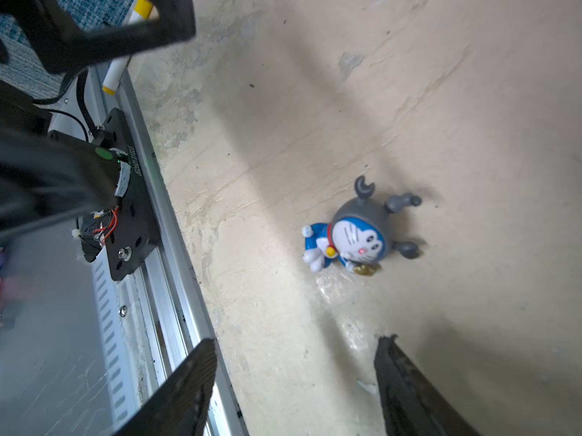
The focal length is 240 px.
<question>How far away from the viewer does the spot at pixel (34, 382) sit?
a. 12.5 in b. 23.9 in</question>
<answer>a.</answer>
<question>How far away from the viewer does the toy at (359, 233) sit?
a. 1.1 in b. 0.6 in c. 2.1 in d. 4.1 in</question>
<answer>d.</answer>
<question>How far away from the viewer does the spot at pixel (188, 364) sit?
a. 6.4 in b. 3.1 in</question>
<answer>b.</answer>
